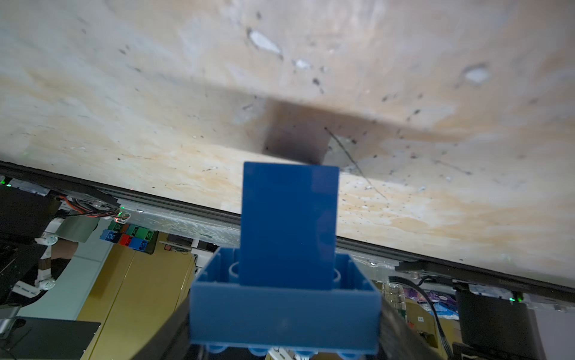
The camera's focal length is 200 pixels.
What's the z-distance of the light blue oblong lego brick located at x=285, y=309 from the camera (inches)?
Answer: 2.6 inches.
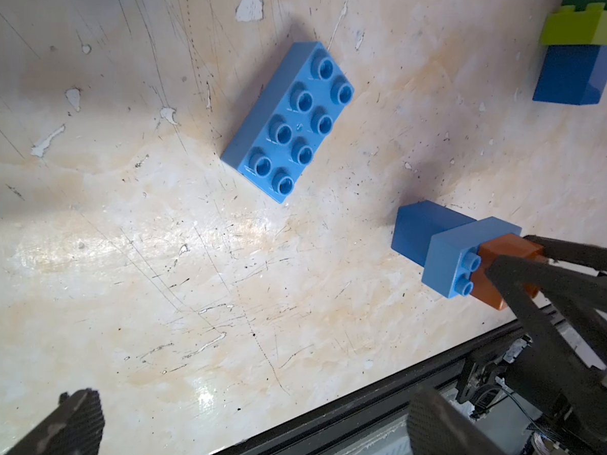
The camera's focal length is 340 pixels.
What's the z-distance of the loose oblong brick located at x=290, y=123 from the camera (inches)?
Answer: 6.0 inches.
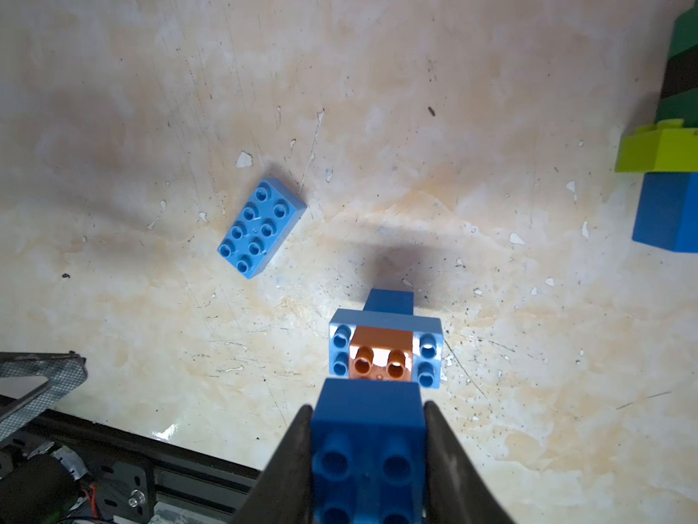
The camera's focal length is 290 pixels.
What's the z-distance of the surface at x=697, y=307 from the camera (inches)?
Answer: 6.8 inches.
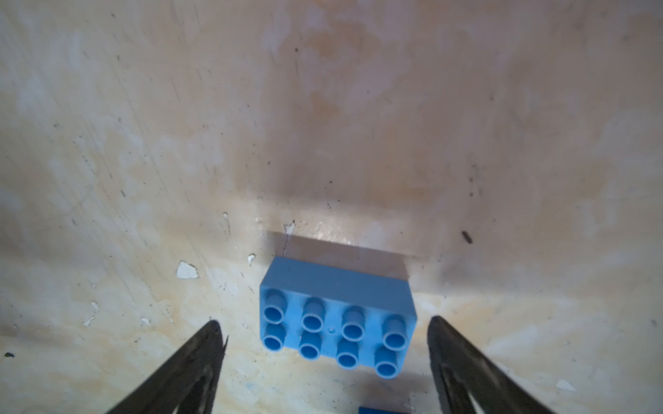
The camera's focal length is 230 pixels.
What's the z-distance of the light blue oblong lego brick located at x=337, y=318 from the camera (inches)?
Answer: 3.8 inches.
